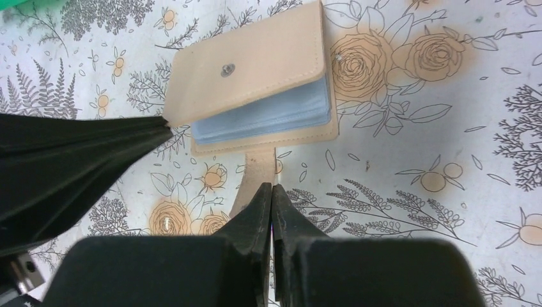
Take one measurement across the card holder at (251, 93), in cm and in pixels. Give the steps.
Physical size: about 7.4 cm
Edges: (238, 28), (255, 149)
Apparent size = sqrt((255 - 238)^2 + (149 - 28)^2) = 122 px
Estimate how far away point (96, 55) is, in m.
0.25
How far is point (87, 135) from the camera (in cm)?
11.8
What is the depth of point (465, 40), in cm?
14.3
